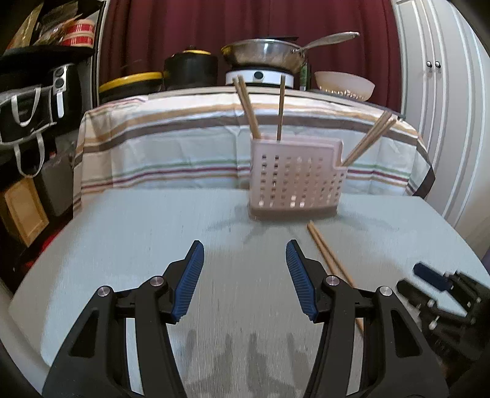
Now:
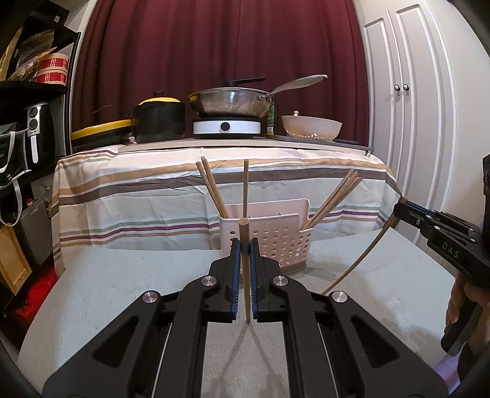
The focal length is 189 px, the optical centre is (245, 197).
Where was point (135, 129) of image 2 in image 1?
[166, 82]
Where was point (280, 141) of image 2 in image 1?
[313, 93]
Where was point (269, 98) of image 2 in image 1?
[302, 53]
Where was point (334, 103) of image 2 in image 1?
[367, 72]
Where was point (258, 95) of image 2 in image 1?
[292, 49]
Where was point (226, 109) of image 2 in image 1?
[260, 59]
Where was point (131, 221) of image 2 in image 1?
[157, 164]
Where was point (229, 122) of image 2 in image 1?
[262, 72]
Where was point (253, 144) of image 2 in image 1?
[286, 93]
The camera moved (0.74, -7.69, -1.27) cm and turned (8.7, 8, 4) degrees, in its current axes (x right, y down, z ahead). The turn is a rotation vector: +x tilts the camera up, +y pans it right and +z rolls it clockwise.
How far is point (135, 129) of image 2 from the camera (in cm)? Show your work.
Same point in image 1: (166, 82)
Lens distortion: too large to triangulate
Depth ≈ 59.4 cm
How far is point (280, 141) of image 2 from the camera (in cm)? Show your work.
Same point in image 1: (313, 93)
Lens distortion: too large to triangulate
Depth ≈ 59.3 cm
